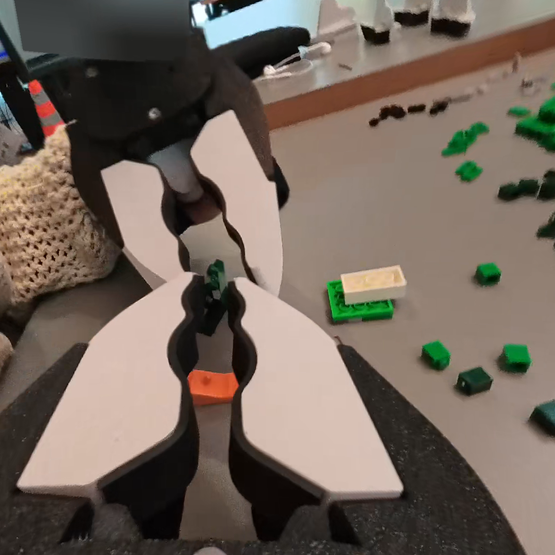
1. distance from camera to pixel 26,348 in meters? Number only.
0.252
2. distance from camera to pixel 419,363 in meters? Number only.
0.198
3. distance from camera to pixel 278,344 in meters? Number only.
0.094
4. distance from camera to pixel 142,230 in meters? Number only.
0.166
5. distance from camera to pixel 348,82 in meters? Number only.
0.477
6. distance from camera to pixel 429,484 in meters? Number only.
0.067
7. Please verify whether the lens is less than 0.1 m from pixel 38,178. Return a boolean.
false
